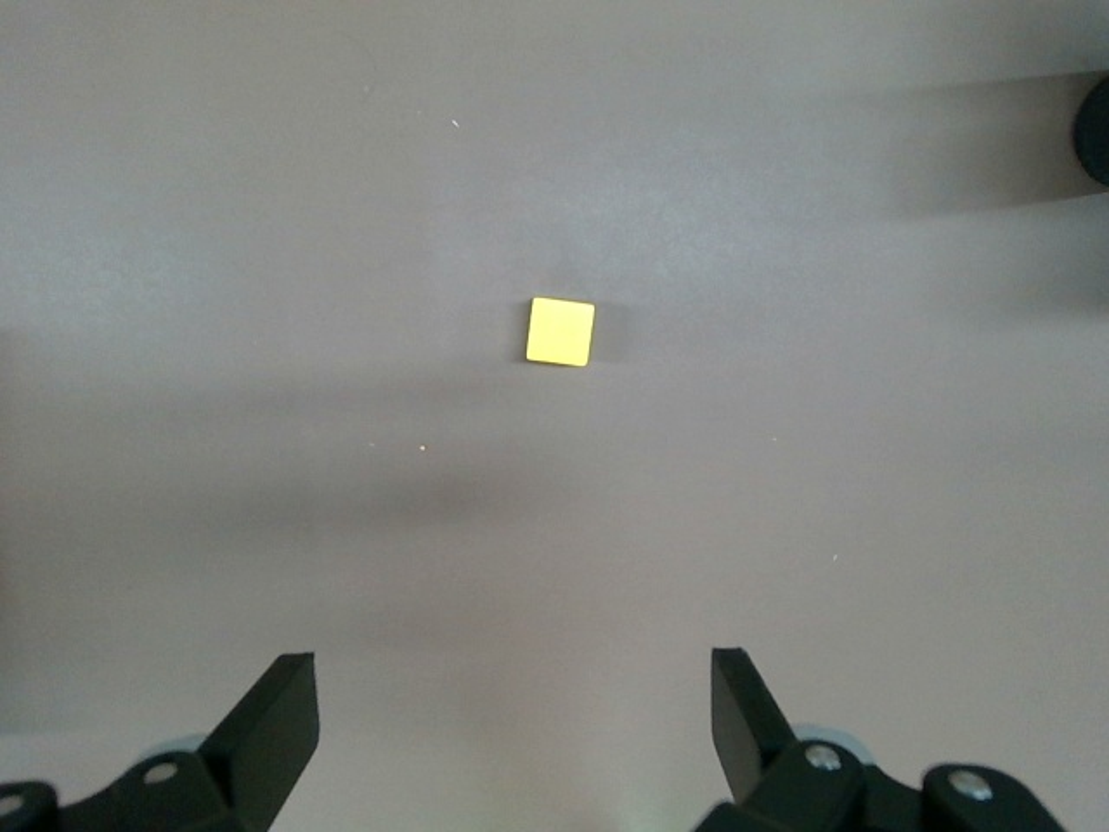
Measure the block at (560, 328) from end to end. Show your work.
Actual size ≈ 5.0 cm
Edges: (556, 362), (564, 300)
Size in pixels = sqrt((564 - 556)^2 + (362 - 300)^2) = 63 px
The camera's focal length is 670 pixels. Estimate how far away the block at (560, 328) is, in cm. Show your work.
Distance from the camera = focal length * actual size / size in pixels = 670 * 5.0 / 63 = 53.2 cm
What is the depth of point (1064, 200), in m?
0.56
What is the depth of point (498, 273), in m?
0.57
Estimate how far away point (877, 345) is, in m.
0.58
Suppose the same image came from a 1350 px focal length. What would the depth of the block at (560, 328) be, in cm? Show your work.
Distance from the camera = focal length * actual size / size in pixels = 1350 * 5.0 / 63 = 107.1 cm
